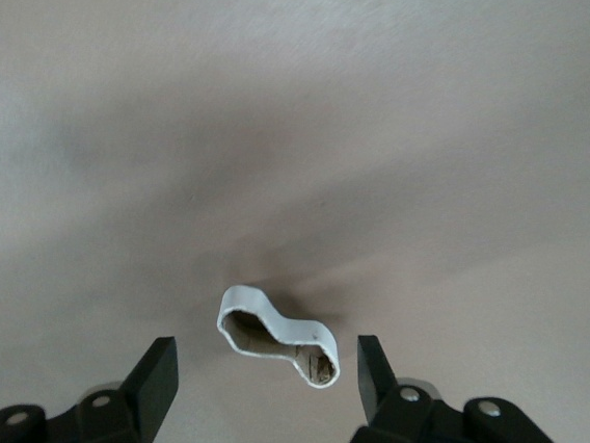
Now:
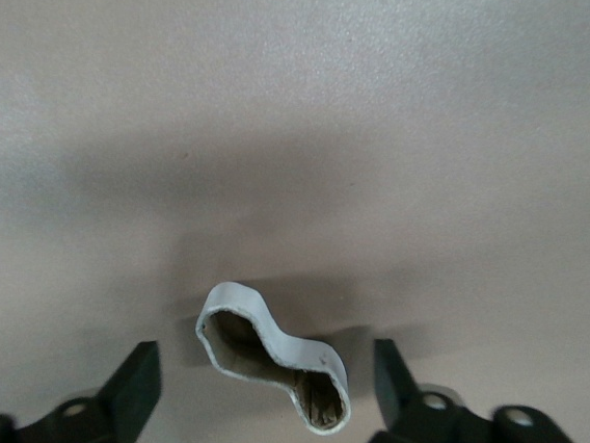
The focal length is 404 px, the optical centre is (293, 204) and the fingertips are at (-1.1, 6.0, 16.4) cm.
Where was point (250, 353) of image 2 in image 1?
[261, 334]
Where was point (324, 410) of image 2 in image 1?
[321, 370]
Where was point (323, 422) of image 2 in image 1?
[320, 379]
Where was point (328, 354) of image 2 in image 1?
[319, 329]
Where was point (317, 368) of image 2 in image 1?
[310, 342]
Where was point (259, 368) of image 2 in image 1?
[268, 346]
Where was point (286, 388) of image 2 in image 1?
[289, 358]
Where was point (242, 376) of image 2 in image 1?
[256, 354]
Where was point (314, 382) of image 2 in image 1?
[310, 351]
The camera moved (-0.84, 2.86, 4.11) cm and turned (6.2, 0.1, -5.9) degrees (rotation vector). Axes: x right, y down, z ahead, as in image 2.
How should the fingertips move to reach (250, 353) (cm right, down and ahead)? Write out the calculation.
Match in image 1: (261, 334)
Lens distortion: small
With the camera's turn undone = (261, 334) rotated by (-6.2, -0.1, 5.9) degrees = (243, 380)
Disparity in y = 380 - 353 = 27 px
Pixels from centre = 380 - 204 = 176 px
Depth = (focal length × move down - pixels from centre × move ahead) / disparity = (404 × 2.86 - 176 × 4.11) / 27 = (1155.44 - 723.36) / 27 = 432.08 / 27 = 16.0 cm
Right of the camera = (x - centre x) × depth / focal length = (250 - 293) × 16.0 / 404 = -1.7 cm
Down from the camera = (y - centre y) × depth / focal length = (353 - 204) × 16.0 / 404 = 5.9 cm
Offset = (right, down, depth) - fingertips = (-1.7, 5.9, 16.0) - (-1.1, 6.0, 16.4) = (-0.6, -0.1, -0.4) cm
Would closing now pinch that exact spot? yes
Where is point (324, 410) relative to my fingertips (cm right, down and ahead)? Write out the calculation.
Match in image 1: (321, 370)
Lens distortion: small
With the camera's turn undone = (321, 370) rotated by (-6.2, -0.1, 5.9) degrees = (301, 426)
Disparity in x = 301 - 324 = -23 px
Pixels from centre = 301 - 293 = 8 px
Depth = (focal length × move right - pixels from centre × move ahead) / disparity = (404 × (-0.84) - 8 × 4.11) / (-23) = (-339.36 - 32.88) / (-23) = -372.24 / (-23) = 16.2 cm
Right of the camera = (x - centre x) × depth / focal length = (324 - 293) × 16.2 / 404 = 1.2 cm
Down from the camera = (y - centre y) × depth / focal length = (410 - 204) × 16.2 / 404 = 8.3 cm
Offset = (right, down, depth) - fingertips = (1.2, 8.3, 16.2) - (-1.1, 6.0, 16.4) = (2.3, 2.3, -0.2) cm
Would closing now pinch that exact spot? no
